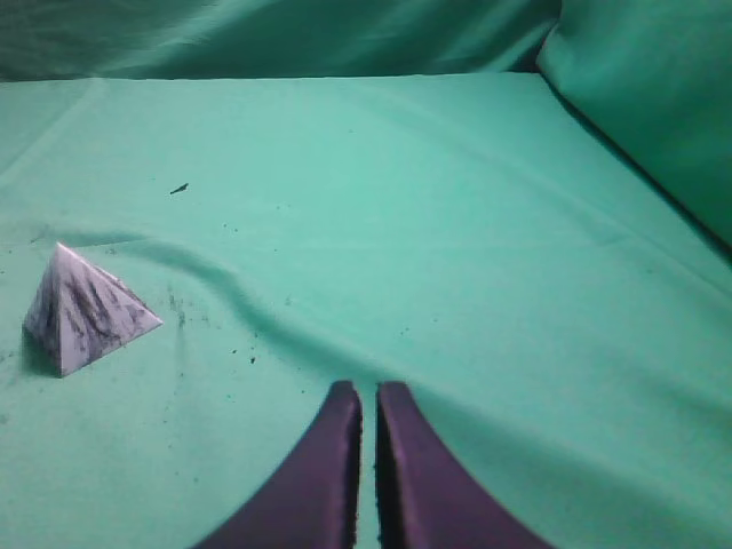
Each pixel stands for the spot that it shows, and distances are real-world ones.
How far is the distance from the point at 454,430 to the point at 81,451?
0.17 m

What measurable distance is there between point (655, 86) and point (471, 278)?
0.20 meters

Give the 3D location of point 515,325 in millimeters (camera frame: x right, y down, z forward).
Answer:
(81, 40, 311)

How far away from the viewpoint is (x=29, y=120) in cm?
56.7

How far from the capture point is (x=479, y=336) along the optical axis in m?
0.30

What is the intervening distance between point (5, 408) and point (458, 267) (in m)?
0.26

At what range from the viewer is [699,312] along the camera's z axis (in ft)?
1.02

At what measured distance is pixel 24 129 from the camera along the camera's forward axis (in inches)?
21.63

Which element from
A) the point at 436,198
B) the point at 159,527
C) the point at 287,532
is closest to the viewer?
the point at 287,532

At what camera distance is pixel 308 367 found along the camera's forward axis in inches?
11.56

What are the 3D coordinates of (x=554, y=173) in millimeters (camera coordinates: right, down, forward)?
(144, -62, 436)

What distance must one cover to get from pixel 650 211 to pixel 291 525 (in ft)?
1.26

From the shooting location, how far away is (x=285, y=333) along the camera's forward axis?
0.31 meters

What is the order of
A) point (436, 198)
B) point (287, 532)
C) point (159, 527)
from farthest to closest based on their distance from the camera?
point (436, 198) → point (159, 527) → point (287, 532)

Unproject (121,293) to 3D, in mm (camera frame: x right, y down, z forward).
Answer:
(-138, 22, 315)

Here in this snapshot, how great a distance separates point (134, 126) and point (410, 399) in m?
0.52

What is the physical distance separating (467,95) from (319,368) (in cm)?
37.2

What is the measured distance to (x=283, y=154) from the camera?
48.4cm

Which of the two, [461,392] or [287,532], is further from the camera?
[461,392]

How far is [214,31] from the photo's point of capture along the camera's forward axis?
0.64 metres

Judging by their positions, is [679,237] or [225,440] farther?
[679,237]

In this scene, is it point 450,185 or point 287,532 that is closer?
point 287,532

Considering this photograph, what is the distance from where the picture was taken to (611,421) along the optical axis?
26.0 centimetres
